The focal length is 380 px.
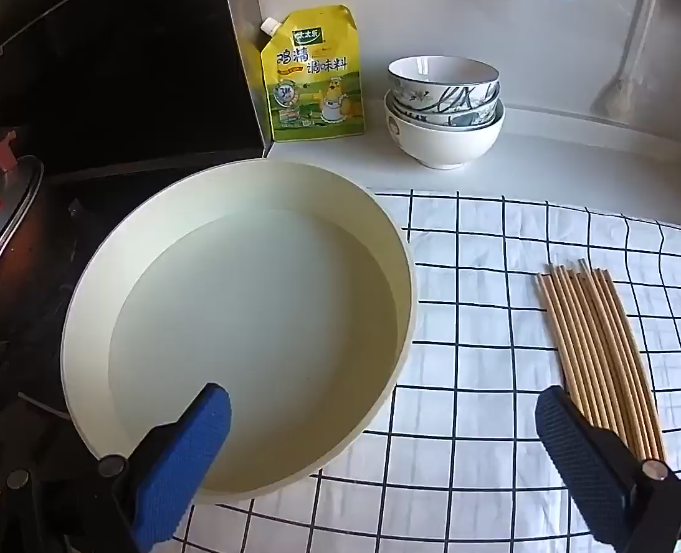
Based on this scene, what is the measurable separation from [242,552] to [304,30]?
1.767 ft

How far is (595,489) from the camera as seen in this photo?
0.063m

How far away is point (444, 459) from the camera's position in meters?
0.247

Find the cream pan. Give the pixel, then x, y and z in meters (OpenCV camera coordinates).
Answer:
[235,324], at (-0.088, 0.040, 0.308)

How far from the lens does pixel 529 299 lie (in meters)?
0.314

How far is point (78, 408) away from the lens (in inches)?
8.74

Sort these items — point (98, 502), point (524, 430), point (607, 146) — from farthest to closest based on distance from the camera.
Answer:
point (607, 146) → point (524, 430) → point (98, 502)

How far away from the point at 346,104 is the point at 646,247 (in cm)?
39.9

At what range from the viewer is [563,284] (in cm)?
31.3

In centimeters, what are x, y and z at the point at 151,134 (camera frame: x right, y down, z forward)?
(-27.5, -20.0, 47.0)

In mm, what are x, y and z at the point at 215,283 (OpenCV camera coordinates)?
(-114, 6, 335)

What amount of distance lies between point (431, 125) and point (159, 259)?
1.005 feet

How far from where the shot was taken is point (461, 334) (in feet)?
0.996

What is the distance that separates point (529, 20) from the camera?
0.339 m

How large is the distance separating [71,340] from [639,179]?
2.222ft

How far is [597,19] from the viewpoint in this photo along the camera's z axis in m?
0.305

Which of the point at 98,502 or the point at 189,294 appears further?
the point at 189,294

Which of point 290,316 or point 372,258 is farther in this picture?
point 372,258
